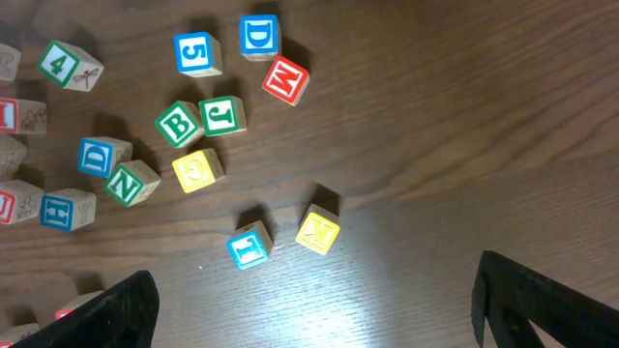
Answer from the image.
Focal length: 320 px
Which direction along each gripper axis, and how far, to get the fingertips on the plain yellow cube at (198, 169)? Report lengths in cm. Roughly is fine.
9 centimeters to the left, 4 centimeters down and 18 centimeters forward.

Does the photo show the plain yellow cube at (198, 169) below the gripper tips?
No.

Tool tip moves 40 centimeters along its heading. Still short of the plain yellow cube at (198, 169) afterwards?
No.

